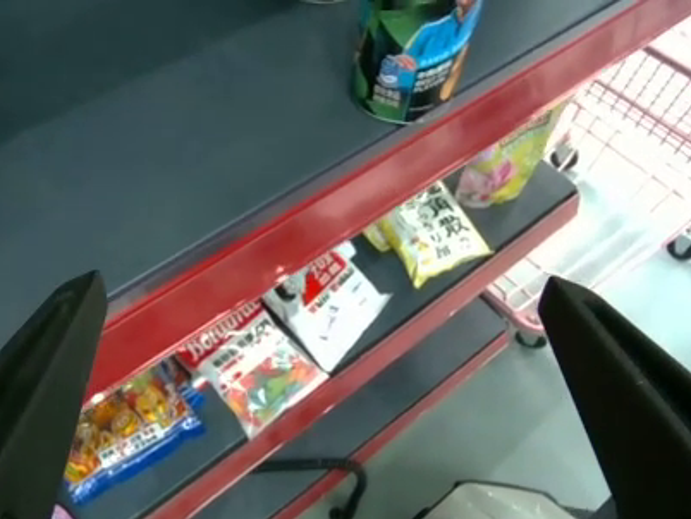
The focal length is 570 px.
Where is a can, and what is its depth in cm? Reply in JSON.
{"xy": [416, 31], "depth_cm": 30.4}
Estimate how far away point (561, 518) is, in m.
0.94
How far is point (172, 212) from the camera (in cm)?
32.1
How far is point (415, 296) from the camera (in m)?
0.78
